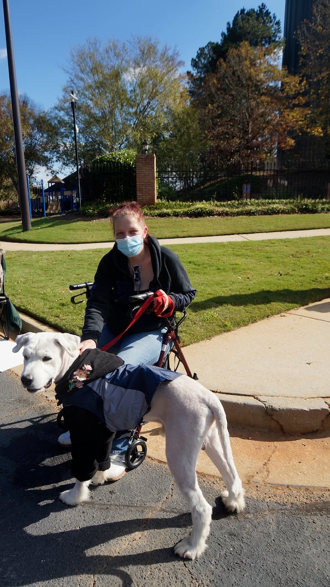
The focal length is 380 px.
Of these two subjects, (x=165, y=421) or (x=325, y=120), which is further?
(x=325, y=120)

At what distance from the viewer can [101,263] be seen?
3.32 m

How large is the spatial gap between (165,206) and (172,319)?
13679mm

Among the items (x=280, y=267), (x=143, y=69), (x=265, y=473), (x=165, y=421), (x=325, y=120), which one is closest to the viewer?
(x=165, y=421)

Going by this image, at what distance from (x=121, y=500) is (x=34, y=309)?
382 centimetres

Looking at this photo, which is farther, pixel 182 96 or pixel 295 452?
pixel 182 96

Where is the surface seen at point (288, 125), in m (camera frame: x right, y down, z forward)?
(8.60, -11.67, 26.62)

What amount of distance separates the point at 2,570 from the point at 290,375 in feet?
9.11

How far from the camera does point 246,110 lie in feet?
89.4

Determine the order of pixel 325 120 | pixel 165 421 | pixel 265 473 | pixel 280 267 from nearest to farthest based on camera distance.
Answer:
1. pixel 165 421
2. pixel 265 473
3. pixel 280 267
4. pixel 325 120

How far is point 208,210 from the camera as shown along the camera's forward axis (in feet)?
50.5

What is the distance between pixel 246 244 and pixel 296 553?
27.7 ft

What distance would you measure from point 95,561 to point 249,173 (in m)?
21.8

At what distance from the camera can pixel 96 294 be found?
317 cm

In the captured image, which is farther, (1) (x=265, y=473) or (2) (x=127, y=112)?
(2) (x=127, y=112)

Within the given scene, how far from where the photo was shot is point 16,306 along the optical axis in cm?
607

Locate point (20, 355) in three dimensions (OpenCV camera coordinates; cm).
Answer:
(-185, 79, 489)

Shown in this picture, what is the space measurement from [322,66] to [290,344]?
84.8 ft

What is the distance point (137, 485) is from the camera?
8.73 feet

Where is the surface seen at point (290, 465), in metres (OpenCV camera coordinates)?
(0.92, 1.27, 2.82)

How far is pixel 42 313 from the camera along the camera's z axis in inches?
219

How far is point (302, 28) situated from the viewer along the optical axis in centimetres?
2633

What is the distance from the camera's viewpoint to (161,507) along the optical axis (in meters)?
2.44
